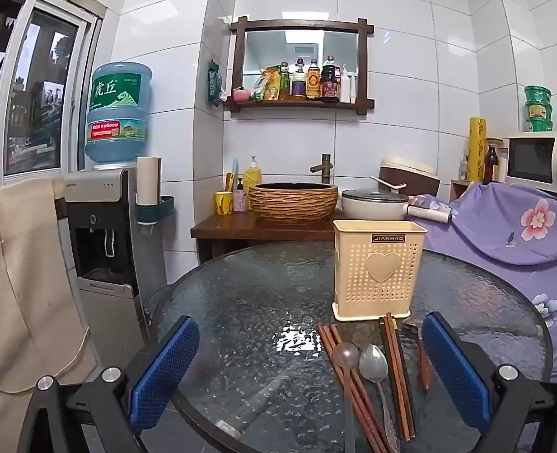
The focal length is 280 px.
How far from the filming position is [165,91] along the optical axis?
1010 millimetres

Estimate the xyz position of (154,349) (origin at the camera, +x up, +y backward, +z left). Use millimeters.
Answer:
(-43, -86, 46)

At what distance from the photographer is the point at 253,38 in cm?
129.3

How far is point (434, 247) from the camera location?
2.978ft

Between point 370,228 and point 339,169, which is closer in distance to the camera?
point 370,228

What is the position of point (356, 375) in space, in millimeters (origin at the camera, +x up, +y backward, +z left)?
(-182, -294, -92)

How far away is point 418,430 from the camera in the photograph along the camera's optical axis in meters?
0.200

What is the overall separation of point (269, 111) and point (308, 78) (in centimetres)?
27.2

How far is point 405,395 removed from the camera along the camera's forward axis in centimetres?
24.8

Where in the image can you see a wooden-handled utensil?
(423,361)

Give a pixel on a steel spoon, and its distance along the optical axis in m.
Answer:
(375, 377), 0.289 m

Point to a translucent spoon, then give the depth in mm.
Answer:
(347, 384), 277 mm

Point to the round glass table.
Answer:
[231, 294]

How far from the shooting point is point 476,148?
112.8 cm

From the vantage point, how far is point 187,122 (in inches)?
40.73

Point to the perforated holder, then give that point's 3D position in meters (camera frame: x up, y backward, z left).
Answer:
(377, 271), at (-0.069, -0.403, -0.152)

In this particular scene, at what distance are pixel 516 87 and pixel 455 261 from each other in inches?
41.61

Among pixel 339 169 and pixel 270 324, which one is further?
pixel 339 169

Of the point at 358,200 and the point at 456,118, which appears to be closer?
the point at 358,200

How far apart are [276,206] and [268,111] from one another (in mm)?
623

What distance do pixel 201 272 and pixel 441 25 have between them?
183.2cm

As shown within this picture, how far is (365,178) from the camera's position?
1.411 metres
